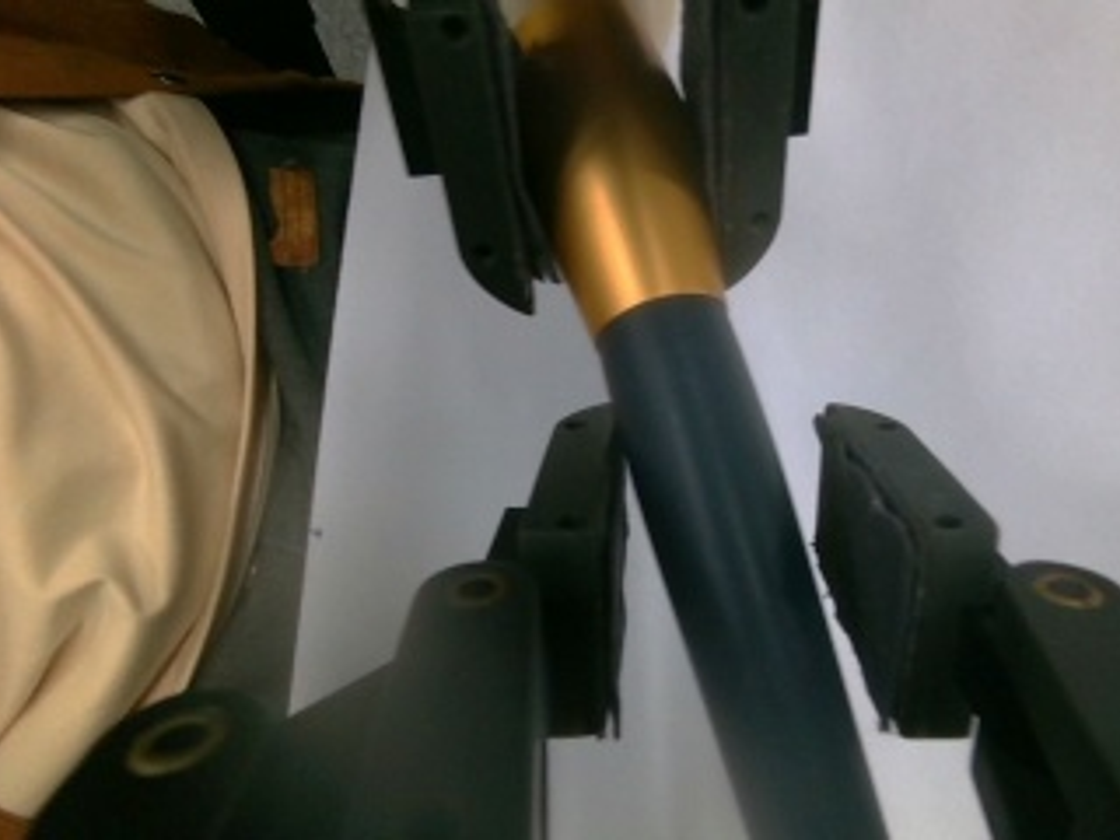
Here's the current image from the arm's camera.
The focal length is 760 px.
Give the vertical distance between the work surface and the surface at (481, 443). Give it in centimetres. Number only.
0.0
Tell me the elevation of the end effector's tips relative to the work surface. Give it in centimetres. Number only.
7.0
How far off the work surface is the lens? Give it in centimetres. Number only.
18.2
